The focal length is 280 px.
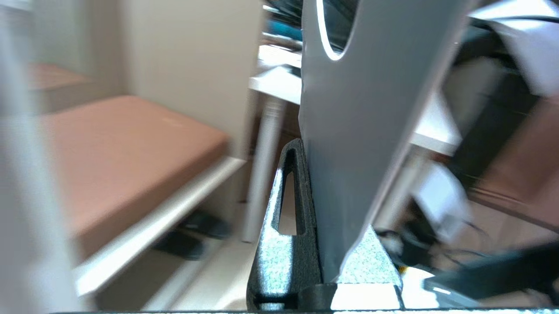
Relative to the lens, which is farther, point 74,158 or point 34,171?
point 74,158

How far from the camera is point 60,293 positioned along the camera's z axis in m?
0.343

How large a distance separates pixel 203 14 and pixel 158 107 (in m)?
0.374

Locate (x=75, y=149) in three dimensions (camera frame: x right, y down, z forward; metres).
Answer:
(-0.522, -0.031, 0.723)

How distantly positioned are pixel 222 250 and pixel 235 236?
0.322 feet

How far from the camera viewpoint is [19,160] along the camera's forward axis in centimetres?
24.7

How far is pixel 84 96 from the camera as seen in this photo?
0.922 m

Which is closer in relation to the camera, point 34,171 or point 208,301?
point 34,171

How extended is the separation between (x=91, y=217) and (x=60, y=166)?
0.639 feet

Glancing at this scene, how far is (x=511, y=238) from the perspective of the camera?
1.626 metres

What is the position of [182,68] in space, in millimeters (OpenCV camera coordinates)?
(-323, -312, 948)

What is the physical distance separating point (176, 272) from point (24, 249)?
783 mm

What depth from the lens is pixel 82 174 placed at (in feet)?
2.134

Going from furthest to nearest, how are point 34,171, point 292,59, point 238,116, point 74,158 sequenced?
point 292,59, point 238,116, point 74,158, point 34,171

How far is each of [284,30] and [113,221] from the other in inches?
41.50

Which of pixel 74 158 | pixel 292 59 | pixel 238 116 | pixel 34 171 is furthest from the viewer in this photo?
pixel 292 59

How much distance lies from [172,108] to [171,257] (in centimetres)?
54.9

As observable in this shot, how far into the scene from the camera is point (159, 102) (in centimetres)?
105.5

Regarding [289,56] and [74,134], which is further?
[289,56]

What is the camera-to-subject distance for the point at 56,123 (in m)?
0.799

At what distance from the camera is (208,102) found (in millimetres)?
969

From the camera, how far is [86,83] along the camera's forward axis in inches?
36.05

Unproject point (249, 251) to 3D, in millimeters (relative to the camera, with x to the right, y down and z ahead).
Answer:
(-131, 392, 1231)
